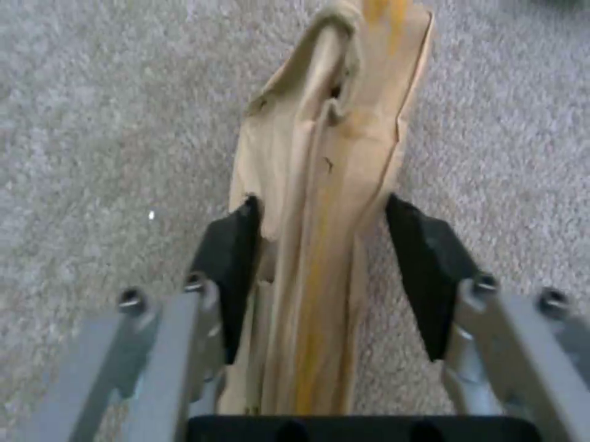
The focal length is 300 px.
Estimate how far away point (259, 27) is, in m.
0.149
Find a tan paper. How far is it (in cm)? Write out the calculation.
Pixel: (353, 146)
Opposite edges: (231, 188), (374, 219)
Apparent size = sqrt((374 - 231)^2 + (219 - 188)^2) = 146 px
Physical size ≈ 6.5 cm
Depth = focal length * physical size / apparent size = 300 * 6.5 / 146 = 13.4 cm
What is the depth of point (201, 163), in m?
0.138
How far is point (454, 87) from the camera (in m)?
0.158
